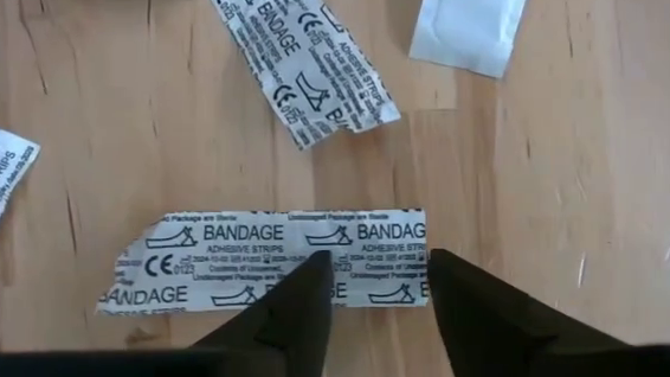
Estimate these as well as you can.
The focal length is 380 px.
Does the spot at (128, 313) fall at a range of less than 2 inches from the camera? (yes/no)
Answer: no
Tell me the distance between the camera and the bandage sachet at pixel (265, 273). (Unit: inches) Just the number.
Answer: 3.8
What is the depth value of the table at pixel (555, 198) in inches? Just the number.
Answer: 3.9
